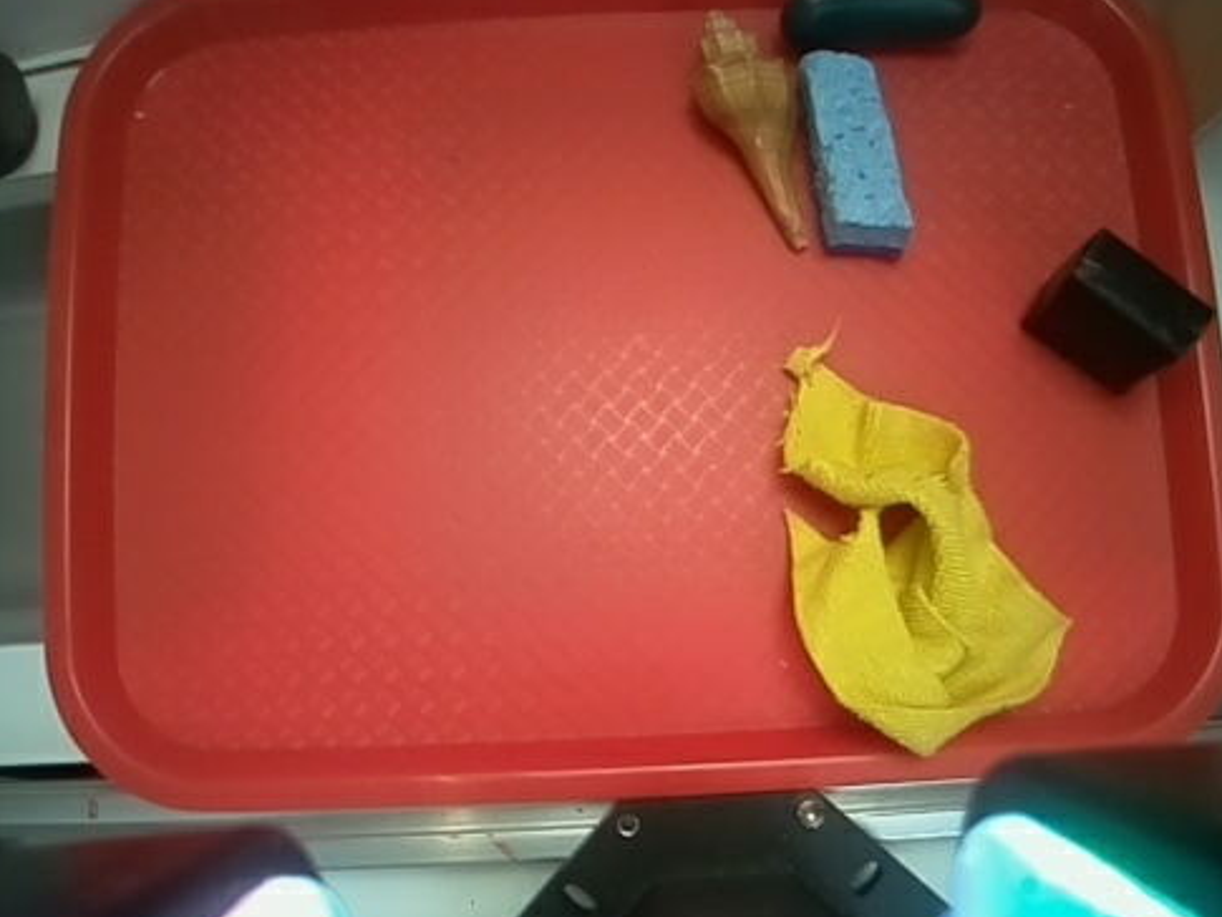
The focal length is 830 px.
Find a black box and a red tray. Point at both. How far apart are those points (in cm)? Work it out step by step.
Black box: pixel (1117, 311), depth: about 26.2 cm
Red tray: pixel (401, 472), depth: about 28.9 cm
Offset in the image plane: about 24.3 cm
Depth offset = 28.9 - 26.2 = 2.7 cm
Straight-line distance = sqrt(offset in the image plane^2 + depth offset^2) = sqrt(24.3^2 + 2.7^2) = 24.4 cm
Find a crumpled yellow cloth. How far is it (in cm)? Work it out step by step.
Pixel: (908, 558)
Opposite edges: (787, 365), (984, 720)
Size in the image = sqrt((984 - 787)^2 + (720 - 365)^2) = 406 px
Real size: about 13.7 cm
Distance from the camera = focal length * real size / size in the image = 830 * 13.7 / 406 = 28.0 cm
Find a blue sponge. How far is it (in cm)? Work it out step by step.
Pixel: (852, 152)
Opposite edges: (841, 53), (871, 252)
Size in the image = sqrt((871 - 841)^2 + (252 - 53)^2) = 201 px
Real size: about 7.2 cm
Distance from the camera = focal length * real size / size in the image = 830 * 7.2 / 201 = 29.7 cm
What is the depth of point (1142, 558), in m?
0.295
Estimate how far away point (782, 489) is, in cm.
29.2
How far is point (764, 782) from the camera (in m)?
0.273
